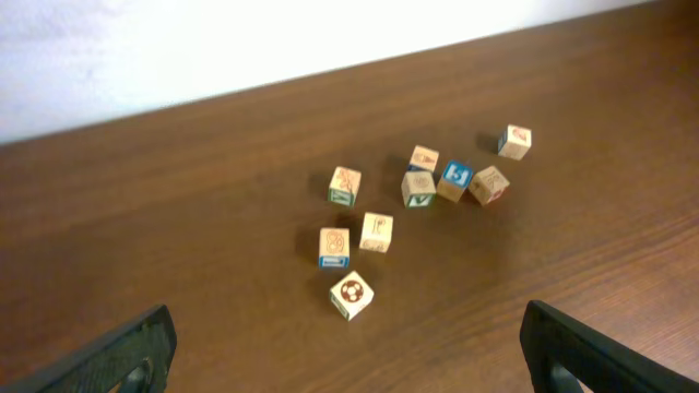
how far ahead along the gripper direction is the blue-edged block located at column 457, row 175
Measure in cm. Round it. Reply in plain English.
For the fingertips to be even with the blue-edged block located at column 457, row 175, the arm must advance 32 cm.
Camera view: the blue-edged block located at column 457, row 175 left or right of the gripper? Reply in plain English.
The blue-edged block located at column 457, row 175 lies to the gripper's right.
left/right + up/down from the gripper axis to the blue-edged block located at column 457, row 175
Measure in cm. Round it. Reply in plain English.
In the gripper's own frame, pointing the fingers straight at the blue-edged block located at column 457, row 175 calls for a shift of 12 cm to the right and 9 cm down.
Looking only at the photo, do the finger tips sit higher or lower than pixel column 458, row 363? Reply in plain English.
The finger tips are higher in the photo.
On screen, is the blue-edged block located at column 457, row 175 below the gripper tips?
No.
